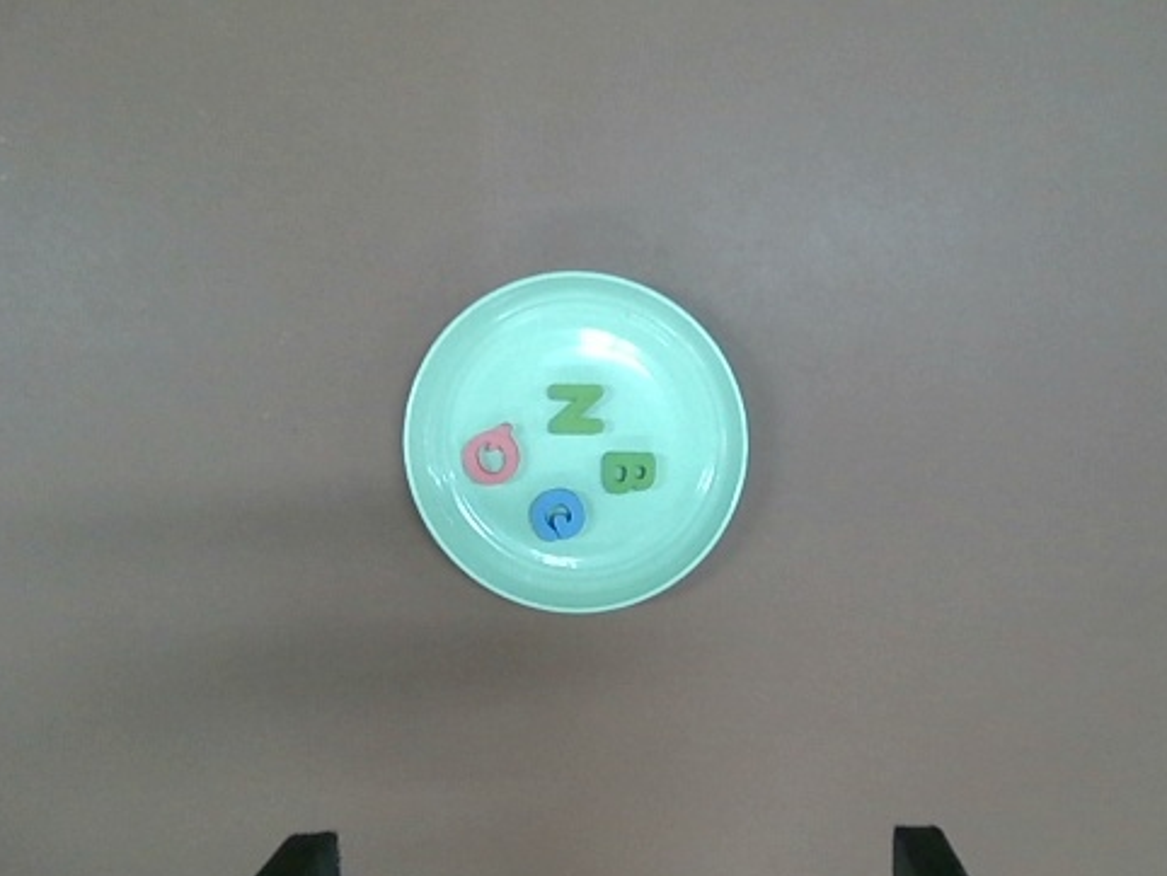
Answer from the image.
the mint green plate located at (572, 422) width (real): 19.7 cm
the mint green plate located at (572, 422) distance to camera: 56.0 cm
